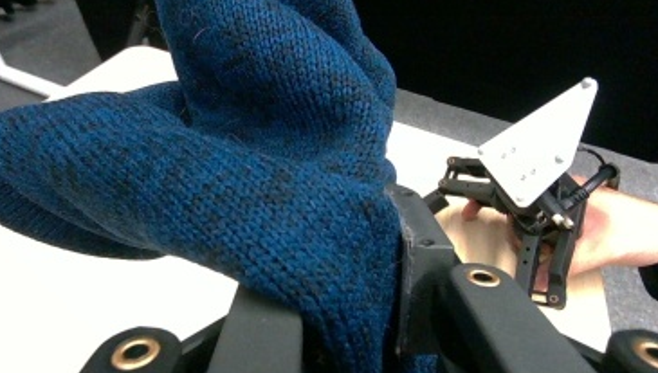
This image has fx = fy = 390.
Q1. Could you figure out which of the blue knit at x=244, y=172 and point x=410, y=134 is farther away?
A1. Point x=410, y=134.

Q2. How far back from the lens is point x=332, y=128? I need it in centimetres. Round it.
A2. 9 centimetres.

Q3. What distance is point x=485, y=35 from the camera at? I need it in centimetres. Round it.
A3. 105 centimetres.

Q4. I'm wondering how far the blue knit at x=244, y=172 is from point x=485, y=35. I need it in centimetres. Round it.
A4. 114 centimetres.

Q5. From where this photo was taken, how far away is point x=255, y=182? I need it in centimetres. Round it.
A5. 7 centimetres.

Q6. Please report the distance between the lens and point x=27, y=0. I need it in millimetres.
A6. 1903 millimetres.

